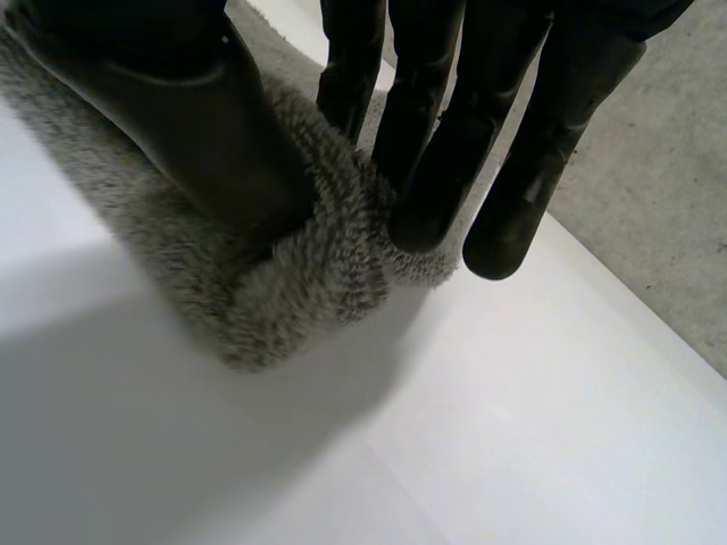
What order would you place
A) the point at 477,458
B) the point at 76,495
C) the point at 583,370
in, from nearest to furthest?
1. the point at 76,495
2. the point at 477,458
3. the point at 583,370

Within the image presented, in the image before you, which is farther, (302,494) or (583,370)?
(583,370)

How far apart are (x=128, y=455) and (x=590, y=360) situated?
386 mm

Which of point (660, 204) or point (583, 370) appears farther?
point (660, 204)

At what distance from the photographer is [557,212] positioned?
1.958ft

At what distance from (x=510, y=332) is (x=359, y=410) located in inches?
7.05

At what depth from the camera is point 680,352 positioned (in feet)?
1.726

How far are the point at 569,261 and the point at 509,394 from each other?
0.254 metres

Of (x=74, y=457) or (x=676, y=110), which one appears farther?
(x=676, y=110)

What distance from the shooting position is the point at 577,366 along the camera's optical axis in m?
0.399

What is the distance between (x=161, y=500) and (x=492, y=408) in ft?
0.721

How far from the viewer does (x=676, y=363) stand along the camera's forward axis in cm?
50.1

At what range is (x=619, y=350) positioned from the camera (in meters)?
0.454

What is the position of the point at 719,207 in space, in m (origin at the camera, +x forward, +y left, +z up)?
(0.509, -0.414, 0.071)

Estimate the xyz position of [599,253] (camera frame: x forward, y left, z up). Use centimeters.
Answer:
(58.2, -31.4, 2.0)

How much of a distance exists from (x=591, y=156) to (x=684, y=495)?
385 mm

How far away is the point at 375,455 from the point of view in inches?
9.91

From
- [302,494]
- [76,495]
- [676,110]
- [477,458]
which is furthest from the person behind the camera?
[676,110]

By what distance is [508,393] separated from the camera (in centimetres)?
33.4

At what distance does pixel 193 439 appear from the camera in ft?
0.684

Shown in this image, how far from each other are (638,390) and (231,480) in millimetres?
397

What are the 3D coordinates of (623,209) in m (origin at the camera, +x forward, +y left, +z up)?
(0.558, -0.331, 0.074)

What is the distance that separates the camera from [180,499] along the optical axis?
19.3 cm
